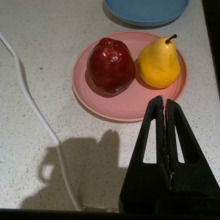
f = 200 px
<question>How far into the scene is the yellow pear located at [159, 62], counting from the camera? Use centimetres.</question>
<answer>28</answer>
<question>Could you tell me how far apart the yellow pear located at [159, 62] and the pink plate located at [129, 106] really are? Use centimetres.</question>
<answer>8</answer>
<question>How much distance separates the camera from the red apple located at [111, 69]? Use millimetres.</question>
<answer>276</answer>
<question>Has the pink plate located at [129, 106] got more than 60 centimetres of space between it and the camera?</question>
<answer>no</answer>
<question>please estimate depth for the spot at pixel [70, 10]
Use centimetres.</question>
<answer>47</answer>
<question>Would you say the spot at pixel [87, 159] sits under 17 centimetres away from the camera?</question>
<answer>no</answer>
